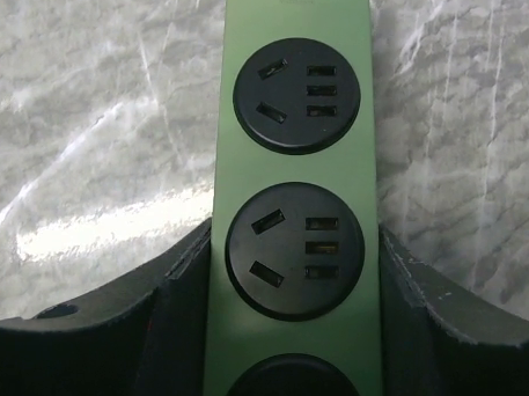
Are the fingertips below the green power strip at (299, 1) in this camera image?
Yes
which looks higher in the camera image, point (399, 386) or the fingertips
The fingertips
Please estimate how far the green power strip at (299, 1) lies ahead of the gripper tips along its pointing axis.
Roughly 5 cm
